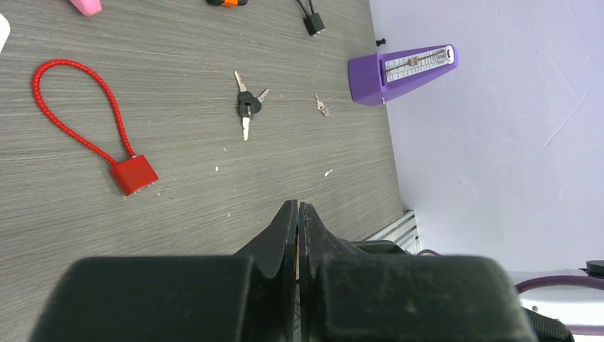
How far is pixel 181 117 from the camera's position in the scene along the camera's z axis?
0.368 metres

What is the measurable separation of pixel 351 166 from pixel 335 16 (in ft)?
1.044

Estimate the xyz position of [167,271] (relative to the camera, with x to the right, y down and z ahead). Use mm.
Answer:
(-15, 11, 33)

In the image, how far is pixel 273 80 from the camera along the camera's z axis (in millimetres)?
491

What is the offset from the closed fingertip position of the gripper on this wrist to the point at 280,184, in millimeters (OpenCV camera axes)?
(-31, 1, 329)

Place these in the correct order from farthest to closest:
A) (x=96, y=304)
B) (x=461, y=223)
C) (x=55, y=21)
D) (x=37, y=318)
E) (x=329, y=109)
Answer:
(x=461, y=223) → (x=329, y=109) → (x=55, y=21) → (x=37, y=318) → (x=96, y=304)

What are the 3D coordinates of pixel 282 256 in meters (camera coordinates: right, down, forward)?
(-0.005, 0.022, 0.080)

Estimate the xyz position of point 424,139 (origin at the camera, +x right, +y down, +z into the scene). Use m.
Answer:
(0.310, -0.082, 0.775)

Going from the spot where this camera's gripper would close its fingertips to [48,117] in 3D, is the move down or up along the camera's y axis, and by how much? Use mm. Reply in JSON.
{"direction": "up", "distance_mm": 66}

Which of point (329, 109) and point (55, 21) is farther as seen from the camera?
point (329, 109)

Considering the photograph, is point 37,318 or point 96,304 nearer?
point 96,304

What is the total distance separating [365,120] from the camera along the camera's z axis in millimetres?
692

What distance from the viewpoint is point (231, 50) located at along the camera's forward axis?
43.3cm

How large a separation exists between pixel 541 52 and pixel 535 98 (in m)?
0.090

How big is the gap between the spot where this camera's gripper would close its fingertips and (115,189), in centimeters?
24.2

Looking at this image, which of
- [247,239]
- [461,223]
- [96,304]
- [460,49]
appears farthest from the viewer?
[461,223]

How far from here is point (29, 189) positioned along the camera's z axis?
0.847ft

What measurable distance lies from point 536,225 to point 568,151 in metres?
0.167

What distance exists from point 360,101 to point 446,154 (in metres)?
0.264

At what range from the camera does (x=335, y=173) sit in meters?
0.588

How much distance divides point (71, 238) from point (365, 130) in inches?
22.21

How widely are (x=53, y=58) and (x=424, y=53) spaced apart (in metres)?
0.564

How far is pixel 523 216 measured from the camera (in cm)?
67.1

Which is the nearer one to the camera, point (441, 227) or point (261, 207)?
point (261, 207)

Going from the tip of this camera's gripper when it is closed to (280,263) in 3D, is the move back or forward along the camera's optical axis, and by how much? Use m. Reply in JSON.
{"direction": "back", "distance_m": 0.077}

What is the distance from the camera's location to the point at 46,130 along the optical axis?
0.888 feet

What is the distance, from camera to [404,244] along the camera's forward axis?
766 millimetres
